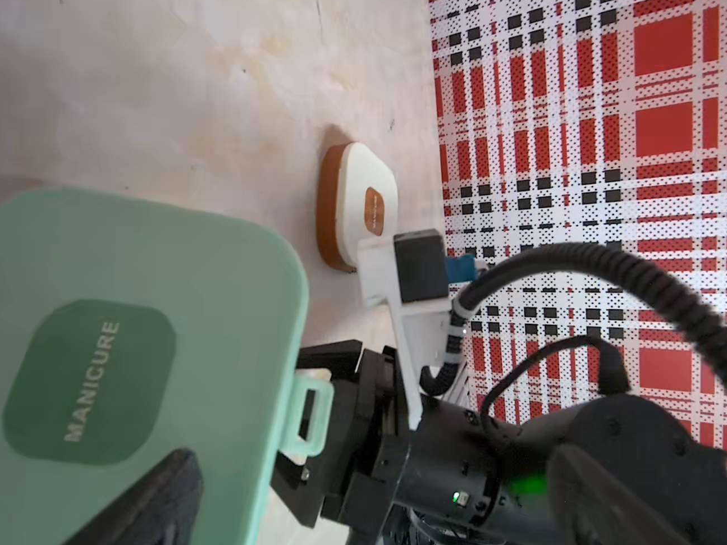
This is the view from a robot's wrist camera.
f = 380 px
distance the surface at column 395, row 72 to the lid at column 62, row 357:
0.47 m
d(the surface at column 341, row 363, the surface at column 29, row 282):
0.16 m
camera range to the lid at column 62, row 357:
0.10 m
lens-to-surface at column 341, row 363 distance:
0.24 m
